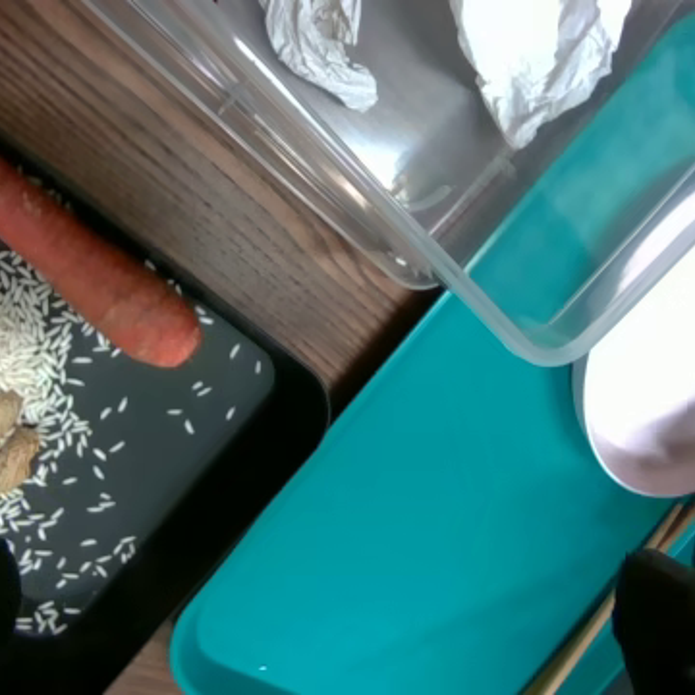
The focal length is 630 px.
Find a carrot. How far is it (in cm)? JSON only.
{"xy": [112, 290], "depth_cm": 21.2}
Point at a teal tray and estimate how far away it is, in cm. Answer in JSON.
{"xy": [414, 578], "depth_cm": 34.1}
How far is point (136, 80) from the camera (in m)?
0.217
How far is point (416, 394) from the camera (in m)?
0.299
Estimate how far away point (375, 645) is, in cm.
35.0
